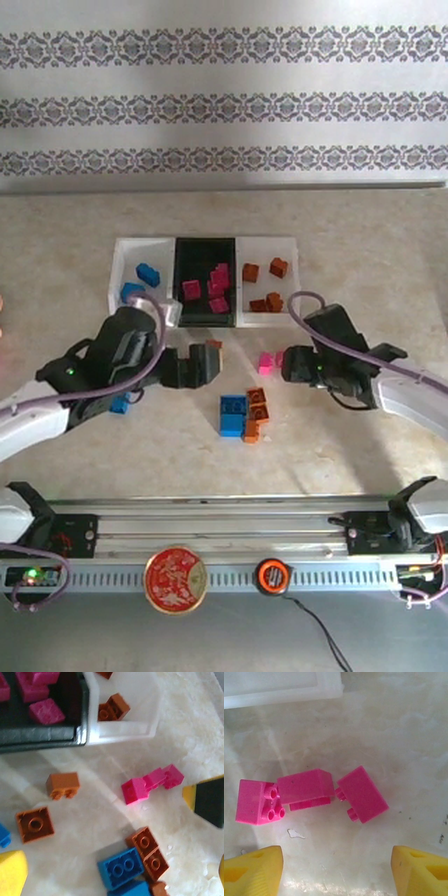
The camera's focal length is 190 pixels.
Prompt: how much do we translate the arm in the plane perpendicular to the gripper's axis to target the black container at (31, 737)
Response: 0.099 meters to the left and 0.033 meters up.

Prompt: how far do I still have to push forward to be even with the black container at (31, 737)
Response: 0.142 meters more.

